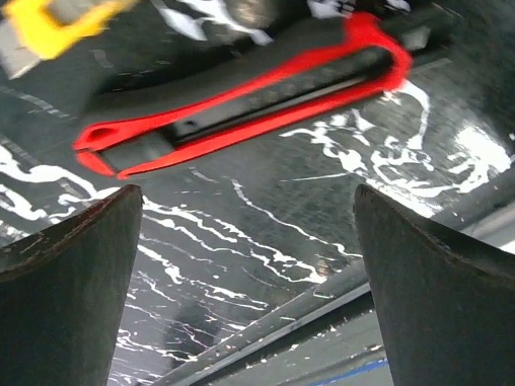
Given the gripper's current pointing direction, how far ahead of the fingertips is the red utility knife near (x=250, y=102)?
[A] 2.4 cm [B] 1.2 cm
[A]
